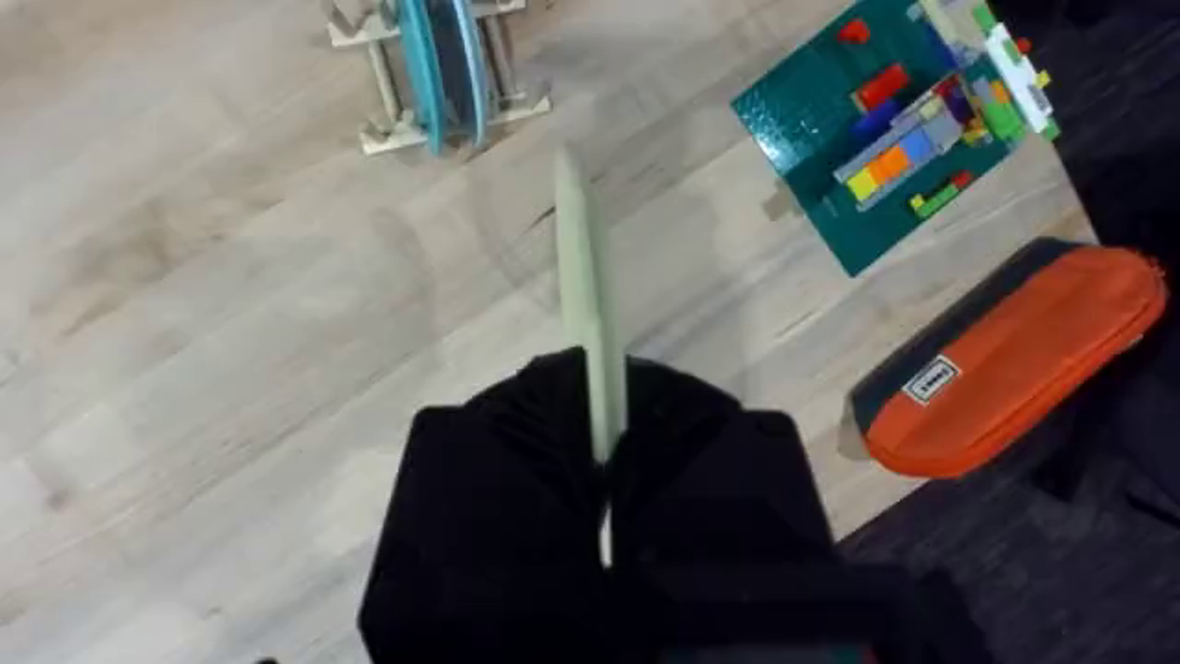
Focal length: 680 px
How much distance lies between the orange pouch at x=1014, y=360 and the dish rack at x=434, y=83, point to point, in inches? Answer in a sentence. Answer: distance from the orange pouch at x=1014, y=360 to the dish rack at x=434, y=83 is roughly 16.1 in
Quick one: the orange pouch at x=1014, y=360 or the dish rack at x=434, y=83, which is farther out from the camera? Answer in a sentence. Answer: Between the orange pouch at x=1014, y=360 and the dish rack at x=434, y=83, the one that lies farther from the camera is the orange pouch.
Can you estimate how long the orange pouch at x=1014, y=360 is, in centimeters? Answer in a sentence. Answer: Tip to tip, the orange pouch at x=1014, y=360 measures about 23.1 cm.
